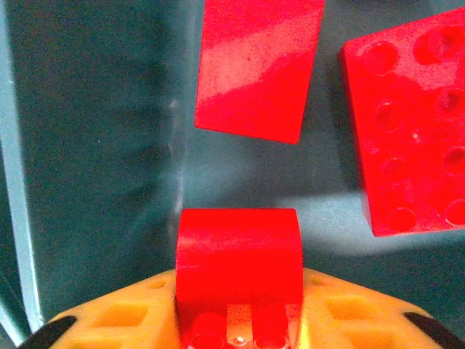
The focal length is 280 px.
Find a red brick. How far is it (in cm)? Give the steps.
Pixel: (238, 247)
Edges: (176, 278), (303, 278)
Size in pixels = 303 - 176 = 127 px
Physical size ≈ 3.2 cm
Depth = focal length · physical size / size in pixels = 280 · 3.2 / 127 = 7.1 cm
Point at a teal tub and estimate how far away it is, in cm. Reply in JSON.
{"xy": [94, 145], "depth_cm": 8.4}
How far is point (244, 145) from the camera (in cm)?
11.7
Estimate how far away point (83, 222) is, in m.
0.09
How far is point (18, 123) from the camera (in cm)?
6.3
